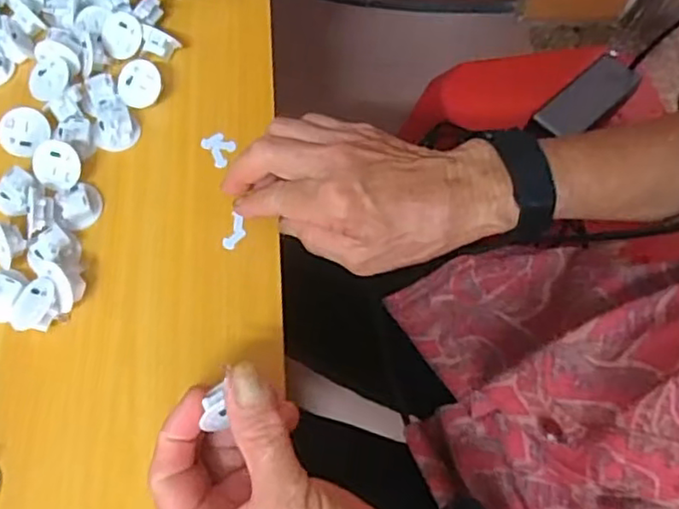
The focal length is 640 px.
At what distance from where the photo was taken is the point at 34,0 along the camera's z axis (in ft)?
1.438

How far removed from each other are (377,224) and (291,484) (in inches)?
5.46

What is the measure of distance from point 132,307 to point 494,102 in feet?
1.787

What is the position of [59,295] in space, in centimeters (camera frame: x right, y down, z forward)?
(-16.7, 2.5, 36.3)

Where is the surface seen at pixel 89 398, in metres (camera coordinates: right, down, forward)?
(-0.145, 0.083, 0.361)

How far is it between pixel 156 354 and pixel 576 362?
9.40 inches

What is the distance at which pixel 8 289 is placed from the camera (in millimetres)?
362

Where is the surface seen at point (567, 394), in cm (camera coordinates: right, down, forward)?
(11.9, 7.4, 37.9)

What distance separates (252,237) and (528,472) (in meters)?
0.198

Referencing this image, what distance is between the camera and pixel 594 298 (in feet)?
1.449

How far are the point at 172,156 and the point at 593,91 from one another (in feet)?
1.593

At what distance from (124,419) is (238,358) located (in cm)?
7.4

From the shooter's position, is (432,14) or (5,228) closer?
(5,228)

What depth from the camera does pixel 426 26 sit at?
3.804 ft

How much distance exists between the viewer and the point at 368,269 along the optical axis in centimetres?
37.4

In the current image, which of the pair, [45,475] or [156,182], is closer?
[45,475]

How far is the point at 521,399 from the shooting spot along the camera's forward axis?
38.0 centimetres

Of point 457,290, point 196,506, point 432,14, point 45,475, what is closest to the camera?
point 196,506

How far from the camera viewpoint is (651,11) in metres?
1.127

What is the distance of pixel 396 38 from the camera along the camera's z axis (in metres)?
1.160

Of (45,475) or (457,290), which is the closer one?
(45,475)

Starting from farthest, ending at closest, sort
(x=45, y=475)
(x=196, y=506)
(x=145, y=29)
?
(x=145, y=29)
(x=45, y=475)
(x=196, y=506)

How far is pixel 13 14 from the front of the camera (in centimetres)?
43.0
